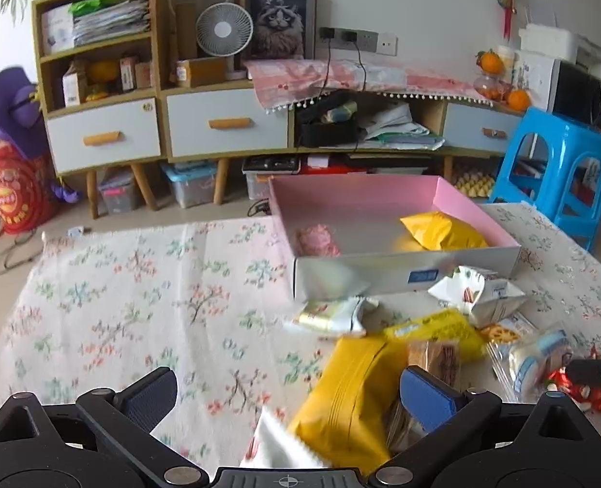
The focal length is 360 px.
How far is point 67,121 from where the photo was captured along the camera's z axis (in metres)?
0.883

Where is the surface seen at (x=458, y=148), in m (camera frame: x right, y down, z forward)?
(0.582, -0.365, 1.216)

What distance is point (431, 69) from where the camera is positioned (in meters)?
1.307

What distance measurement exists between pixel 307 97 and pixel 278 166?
24.2 centimetres

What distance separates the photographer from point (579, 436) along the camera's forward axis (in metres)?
0.059

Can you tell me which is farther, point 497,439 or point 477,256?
point 477,256

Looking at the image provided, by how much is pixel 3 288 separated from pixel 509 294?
1.175 m

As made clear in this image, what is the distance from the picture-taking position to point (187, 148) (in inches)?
40.91

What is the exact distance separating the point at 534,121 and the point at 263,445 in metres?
1.290

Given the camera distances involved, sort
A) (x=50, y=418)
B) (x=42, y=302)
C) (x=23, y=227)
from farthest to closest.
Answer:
1. (x=23, y=227)
2. (x=42, y=302)
3. (x=50, y=418)

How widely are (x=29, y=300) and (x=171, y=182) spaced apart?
3.007 ft

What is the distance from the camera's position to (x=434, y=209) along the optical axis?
50.0cm

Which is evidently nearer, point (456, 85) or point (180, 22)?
point (180, 22)

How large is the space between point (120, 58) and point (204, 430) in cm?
120.0

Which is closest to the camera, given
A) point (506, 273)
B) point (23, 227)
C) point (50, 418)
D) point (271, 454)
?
point (50, 418)

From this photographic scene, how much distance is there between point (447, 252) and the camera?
318 mm

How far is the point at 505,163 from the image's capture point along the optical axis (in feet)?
3.843

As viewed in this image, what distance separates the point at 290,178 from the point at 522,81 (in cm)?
140.1

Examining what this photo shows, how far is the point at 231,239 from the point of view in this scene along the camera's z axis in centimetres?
41.4

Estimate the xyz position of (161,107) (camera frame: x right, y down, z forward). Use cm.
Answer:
(-39.8, -40.9, 95.1)

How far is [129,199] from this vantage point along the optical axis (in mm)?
1123

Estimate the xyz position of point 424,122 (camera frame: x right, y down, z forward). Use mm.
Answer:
(459, -460, 1238)

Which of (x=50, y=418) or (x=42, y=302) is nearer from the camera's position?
(x=50, y=418)
